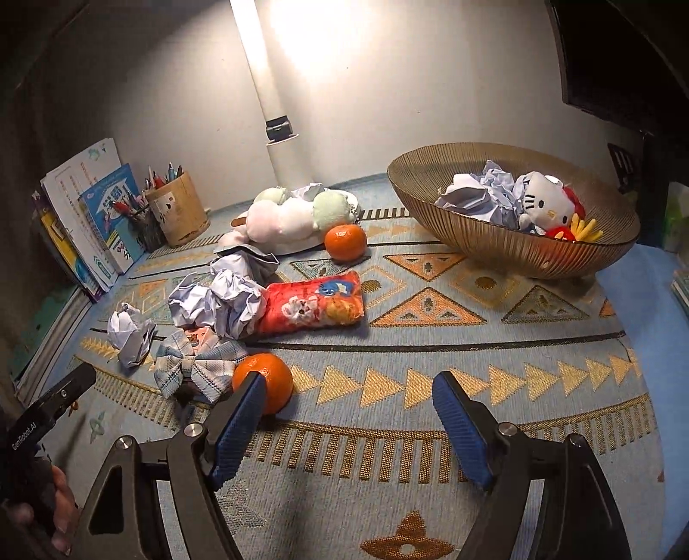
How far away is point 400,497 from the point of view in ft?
0.357

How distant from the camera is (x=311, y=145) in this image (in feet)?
1.160

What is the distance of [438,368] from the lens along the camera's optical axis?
0.161m

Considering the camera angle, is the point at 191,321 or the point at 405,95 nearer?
the point at 191,321

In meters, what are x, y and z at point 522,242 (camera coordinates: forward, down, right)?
(0.131, -0.038, 0.104)

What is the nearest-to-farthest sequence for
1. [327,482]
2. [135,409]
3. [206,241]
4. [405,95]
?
[327,482] < [135,409] < [405,95] < [206,241]

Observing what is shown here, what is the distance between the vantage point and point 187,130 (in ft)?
1.116

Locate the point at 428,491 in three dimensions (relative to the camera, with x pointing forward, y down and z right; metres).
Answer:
(0.108, 0.096, 0.041)

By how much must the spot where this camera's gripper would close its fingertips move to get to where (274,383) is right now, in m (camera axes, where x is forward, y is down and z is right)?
(0.017, 0.009, -0.044)

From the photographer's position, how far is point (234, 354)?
0.186 metres

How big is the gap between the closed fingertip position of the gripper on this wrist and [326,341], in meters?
0.069

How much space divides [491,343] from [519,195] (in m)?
0.192

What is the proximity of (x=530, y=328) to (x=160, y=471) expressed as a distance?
0.736 ft

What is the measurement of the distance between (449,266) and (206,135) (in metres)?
0.451

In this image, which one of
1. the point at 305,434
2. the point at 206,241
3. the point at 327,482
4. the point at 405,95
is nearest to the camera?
the point at 327,482

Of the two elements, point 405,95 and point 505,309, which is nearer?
point 505,309

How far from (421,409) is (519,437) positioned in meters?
0.082

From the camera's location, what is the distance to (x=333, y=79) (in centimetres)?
27.4

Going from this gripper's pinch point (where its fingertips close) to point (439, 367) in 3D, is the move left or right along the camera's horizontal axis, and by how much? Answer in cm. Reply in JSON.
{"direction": "right", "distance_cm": 5.8}

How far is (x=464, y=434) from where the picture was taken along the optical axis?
3.06 inches

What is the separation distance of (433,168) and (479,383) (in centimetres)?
27.1

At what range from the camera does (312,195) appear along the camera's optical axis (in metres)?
0.281

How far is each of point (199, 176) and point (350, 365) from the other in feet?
1.546

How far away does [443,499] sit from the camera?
10.2 centimetres

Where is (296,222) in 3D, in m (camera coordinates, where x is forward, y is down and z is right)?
(0.263, -0.086, -0.054)

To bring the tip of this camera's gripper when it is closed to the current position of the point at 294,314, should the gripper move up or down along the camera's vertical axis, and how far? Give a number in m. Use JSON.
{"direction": "up", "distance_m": 0.030}

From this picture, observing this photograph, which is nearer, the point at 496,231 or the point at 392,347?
the point at 496,231
